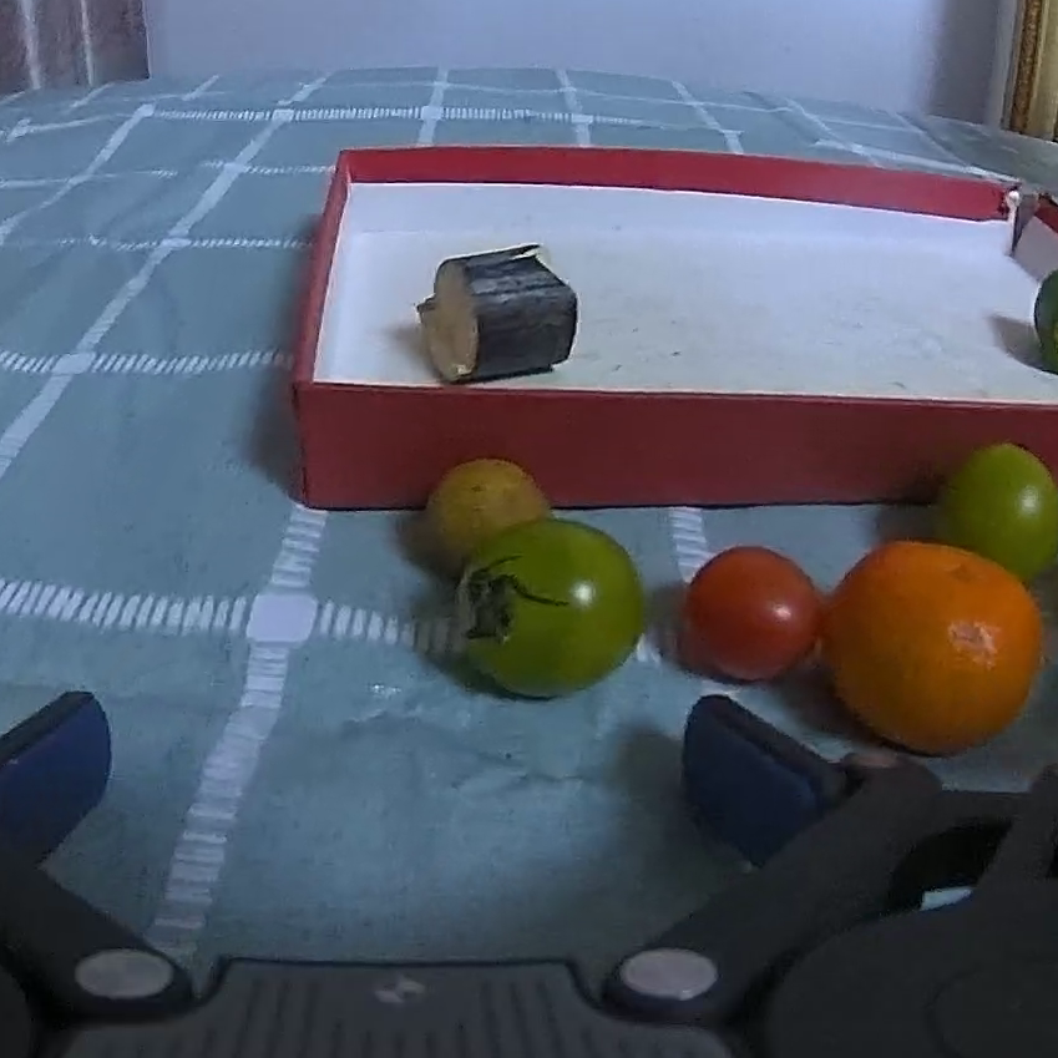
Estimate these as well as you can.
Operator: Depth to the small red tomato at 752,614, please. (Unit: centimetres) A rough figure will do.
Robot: I'd estimate 16 cm.
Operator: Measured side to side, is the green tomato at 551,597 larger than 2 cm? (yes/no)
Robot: yes
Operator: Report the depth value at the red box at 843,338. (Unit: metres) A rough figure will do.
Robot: About 0.29 m.
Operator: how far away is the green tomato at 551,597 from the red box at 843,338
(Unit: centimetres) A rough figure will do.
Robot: Best guess: 19 cm.
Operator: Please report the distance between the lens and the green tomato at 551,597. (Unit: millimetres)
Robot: It's 156 mm away.
